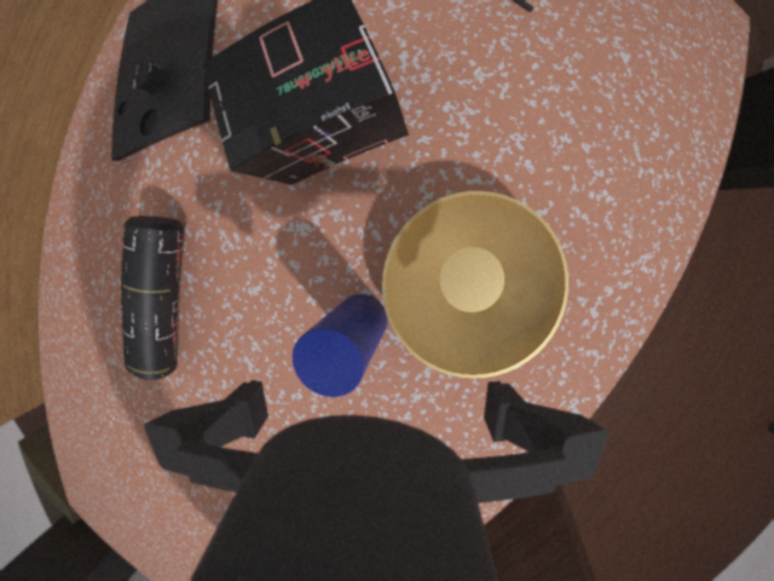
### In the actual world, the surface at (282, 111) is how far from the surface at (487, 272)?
15.8 centimeters

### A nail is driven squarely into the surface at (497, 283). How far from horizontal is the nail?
88 degrees

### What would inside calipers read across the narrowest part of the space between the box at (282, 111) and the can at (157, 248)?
9.4 centimeters

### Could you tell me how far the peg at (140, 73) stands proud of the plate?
2.2 centimeters

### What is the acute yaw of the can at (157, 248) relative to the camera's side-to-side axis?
77 degrees

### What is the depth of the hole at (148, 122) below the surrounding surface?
0.7 centimeters

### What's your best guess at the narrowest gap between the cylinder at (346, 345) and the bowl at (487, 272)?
0.8 centimeters

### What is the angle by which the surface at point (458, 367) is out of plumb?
35 degrees

